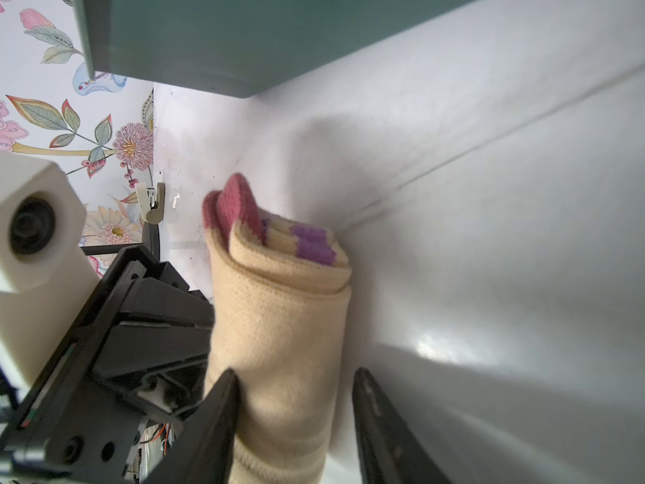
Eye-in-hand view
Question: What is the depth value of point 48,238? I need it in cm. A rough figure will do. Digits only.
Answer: 8

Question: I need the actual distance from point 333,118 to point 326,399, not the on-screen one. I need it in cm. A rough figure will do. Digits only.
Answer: 10

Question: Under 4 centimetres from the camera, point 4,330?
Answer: No.

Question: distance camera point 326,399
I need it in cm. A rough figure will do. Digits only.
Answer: 9

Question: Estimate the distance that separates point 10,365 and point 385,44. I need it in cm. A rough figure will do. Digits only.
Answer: 17

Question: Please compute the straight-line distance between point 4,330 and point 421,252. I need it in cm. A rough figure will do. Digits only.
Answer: 14

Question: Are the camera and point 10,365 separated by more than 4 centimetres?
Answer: Yes.

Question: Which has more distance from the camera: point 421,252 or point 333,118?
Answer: point 333,118

